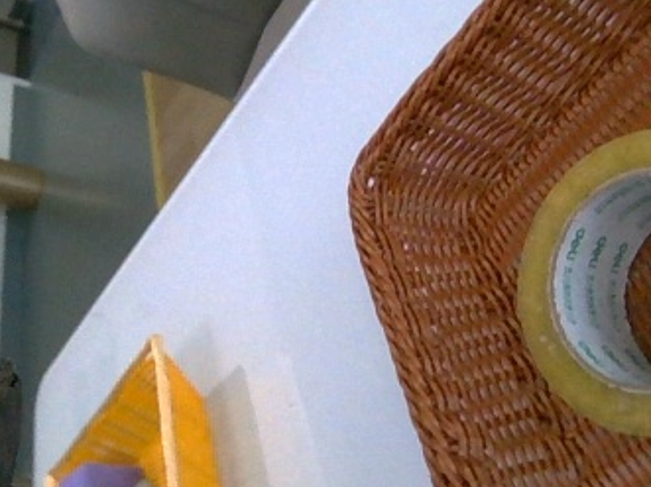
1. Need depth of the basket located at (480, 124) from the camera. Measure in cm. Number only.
41.1
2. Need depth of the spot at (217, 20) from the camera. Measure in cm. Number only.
138.0
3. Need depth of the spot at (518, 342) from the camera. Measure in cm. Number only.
38.8
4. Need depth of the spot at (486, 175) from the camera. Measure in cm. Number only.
42.6
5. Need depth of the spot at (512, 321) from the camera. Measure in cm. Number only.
39.3
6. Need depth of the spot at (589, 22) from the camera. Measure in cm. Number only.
36.9
